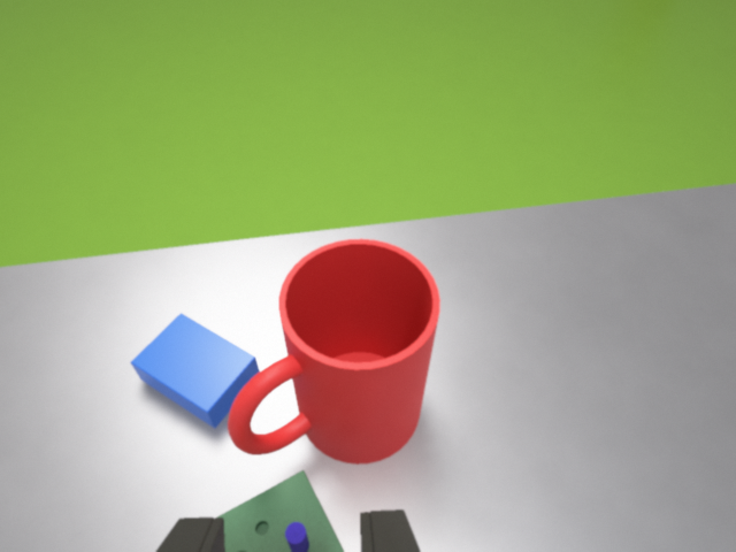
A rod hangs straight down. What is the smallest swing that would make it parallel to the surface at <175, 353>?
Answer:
90 deg
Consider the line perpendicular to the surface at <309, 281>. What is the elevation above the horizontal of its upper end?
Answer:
0 deg
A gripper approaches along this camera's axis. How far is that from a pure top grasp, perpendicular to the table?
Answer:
39 deg
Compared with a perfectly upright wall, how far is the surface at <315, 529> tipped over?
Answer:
90 deg
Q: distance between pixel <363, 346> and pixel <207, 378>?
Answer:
3.5 inches
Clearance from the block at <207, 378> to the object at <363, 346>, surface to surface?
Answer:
1.0 inches
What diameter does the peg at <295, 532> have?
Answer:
0.3 inches
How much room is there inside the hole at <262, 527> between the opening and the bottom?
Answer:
0.2 inches
